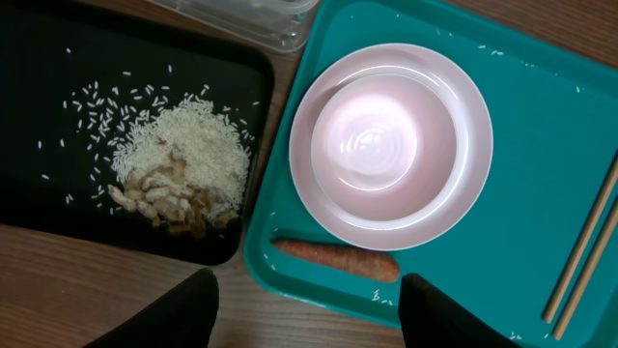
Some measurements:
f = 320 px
Turned upside down by a half turn, would the image show the black tray at (117, 43) in its right half?
=> Yes.
When the gripper slides sideways to push the carrot, which side of the gripper leads, left or right, from the camera's view?
=> Right.
Which side of the frame, left or right, is free of the black tray at (117, 43)?
=> Right.
To approach the carrot from its side facing away from the gripper, should you come in from the right or left, in the camera's view?
=> Right.
